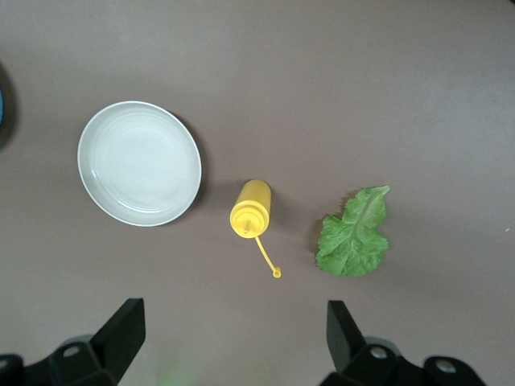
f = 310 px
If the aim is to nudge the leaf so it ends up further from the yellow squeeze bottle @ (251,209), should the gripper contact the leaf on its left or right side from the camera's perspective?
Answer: left
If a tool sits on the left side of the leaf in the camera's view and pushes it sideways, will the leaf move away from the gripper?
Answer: yes
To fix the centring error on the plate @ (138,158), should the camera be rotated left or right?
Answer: left
